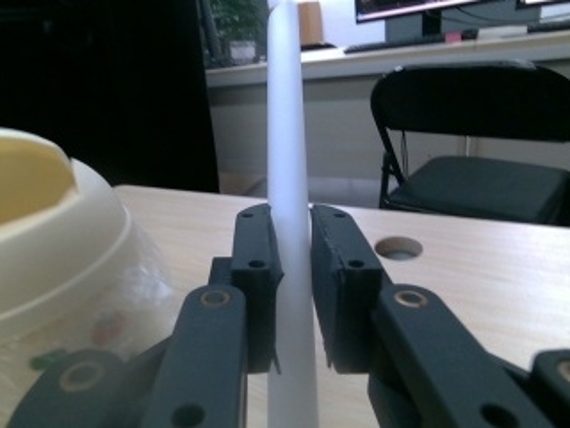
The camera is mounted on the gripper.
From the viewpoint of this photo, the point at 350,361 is 7.8 cm away.
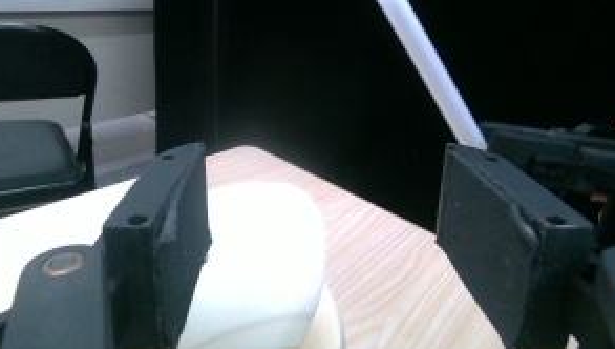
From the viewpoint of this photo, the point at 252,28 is 158.4 cm away.
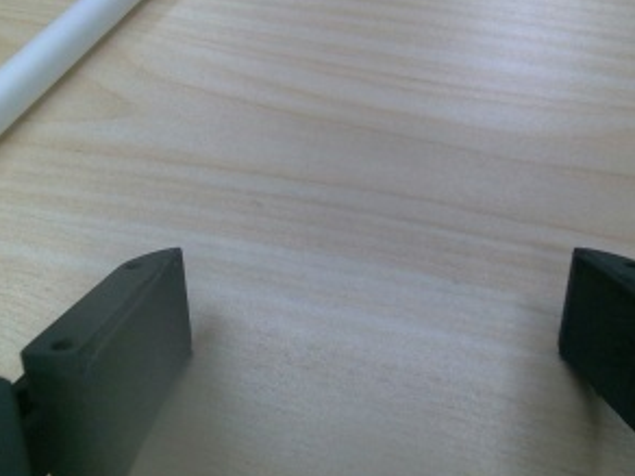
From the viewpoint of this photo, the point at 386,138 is 13.3 cm away.
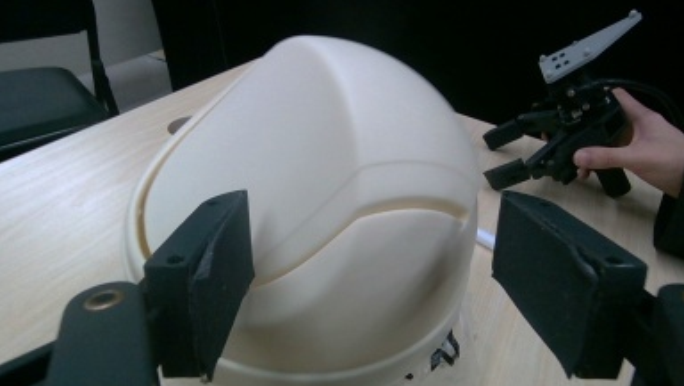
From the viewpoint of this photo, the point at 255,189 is 12.0 cm away.
